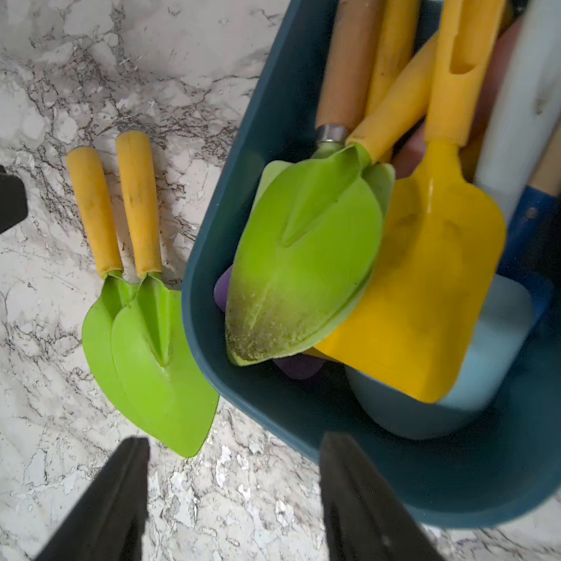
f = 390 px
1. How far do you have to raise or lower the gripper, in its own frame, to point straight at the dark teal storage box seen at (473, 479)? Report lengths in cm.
Down: 6.0 centimetres.
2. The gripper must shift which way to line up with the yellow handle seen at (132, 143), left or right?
Left.
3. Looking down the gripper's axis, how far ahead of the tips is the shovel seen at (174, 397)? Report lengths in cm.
11.4 centimetres.
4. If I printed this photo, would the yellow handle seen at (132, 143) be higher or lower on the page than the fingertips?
Higher.
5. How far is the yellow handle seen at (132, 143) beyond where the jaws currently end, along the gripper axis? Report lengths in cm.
21.2 centimetres.
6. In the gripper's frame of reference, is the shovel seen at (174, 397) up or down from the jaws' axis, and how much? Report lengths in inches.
Down: 4.0 inches.
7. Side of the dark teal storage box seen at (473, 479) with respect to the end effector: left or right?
Right.
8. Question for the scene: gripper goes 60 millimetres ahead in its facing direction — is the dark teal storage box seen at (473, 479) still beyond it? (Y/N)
N.
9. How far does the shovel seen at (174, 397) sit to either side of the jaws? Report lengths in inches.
Left: 1.3 inches.
